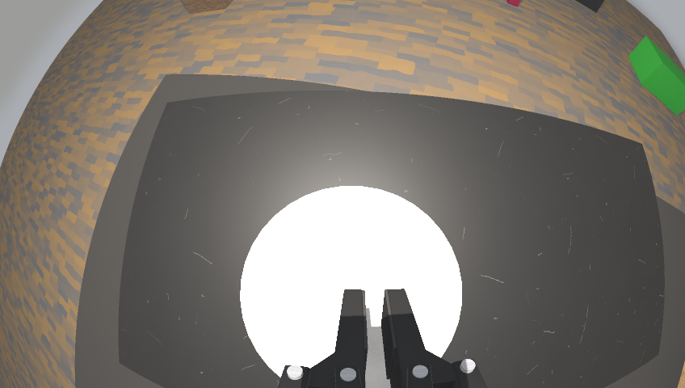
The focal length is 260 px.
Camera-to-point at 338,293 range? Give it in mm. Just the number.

170

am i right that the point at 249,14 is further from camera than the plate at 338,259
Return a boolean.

True

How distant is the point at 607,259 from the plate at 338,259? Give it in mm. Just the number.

261

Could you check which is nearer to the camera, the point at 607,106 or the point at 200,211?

point at 200,211

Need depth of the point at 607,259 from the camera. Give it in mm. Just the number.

158

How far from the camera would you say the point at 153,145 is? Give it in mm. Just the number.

225

